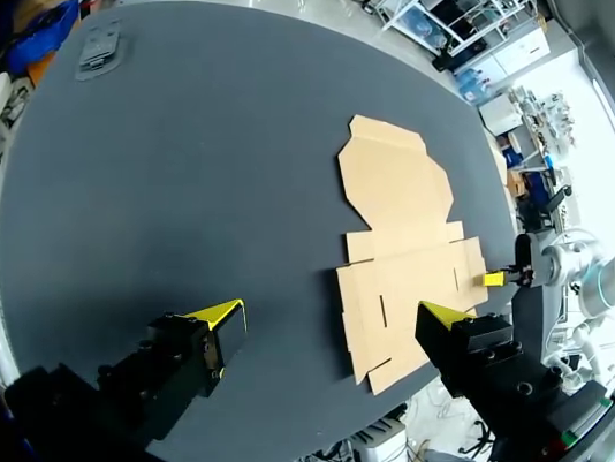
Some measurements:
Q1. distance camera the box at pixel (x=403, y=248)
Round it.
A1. The depth is 33 centimetres.

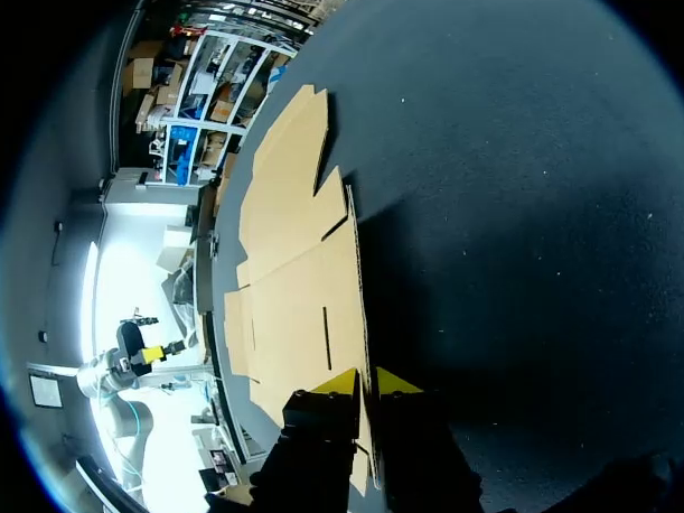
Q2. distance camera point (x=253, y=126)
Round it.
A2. The depth is 48 centimetres.

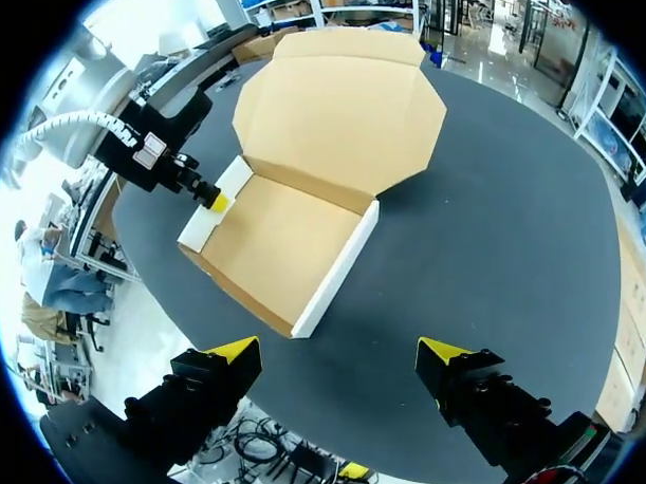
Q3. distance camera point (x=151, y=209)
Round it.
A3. The depth is 35 centimetres.

